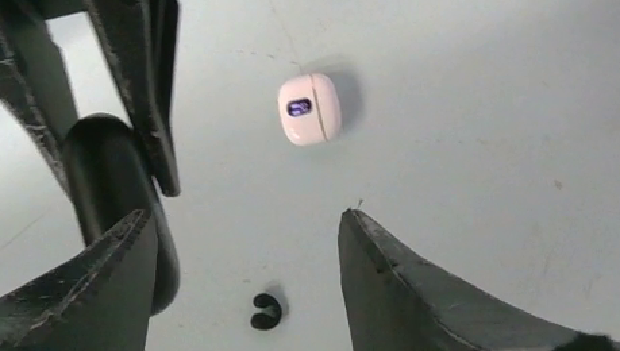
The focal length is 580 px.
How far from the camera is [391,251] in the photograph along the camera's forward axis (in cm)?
11.2

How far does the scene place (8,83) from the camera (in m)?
0.166

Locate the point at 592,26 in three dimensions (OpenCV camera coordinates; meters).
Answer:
(0.205, -0.110, 0.443)

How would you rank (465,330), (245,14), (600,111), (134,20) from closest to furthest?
(465,330) → (134,20) → (600,111) → (245,14)

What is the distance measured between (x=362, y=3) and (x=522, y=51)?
12.6cm

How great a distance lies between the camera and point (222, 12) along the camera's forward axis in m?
0.483

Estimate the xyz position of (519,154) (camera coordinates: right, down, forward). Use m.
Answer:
(0.149, -0.016, 0.435)

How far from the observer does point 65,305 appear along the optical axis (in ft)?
0.266

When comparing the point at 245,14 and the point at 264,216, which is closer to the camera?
the point at 264,216

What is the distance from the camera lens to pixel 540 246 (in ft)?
1.386

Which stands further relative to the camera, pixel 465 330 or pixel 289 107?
pixel 289 107

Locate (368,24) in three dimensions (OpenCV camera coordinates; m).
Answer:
(0.045, -0.120, 0.465)

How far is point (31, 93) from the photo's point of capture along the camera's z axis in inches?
6.69

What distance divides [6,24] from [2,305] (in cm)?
10.7

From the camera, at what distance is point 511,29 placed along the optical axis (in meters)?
0.450

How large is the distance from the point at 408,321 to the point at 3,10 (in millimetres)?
141

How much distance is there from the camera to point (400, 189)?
0.441 m

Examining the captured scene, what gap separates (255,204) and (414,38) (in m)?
0.178

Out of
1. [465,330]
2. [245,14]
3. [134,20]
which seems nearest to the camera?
[465,330]

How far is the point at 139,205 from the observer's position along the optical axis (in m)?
0.174

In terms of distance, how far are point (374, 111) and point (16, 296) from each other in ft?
1.262

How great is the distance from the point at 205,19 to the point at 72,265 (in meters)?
0.414

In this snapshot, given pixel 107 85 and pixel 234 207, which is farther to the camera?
pixel 107 85
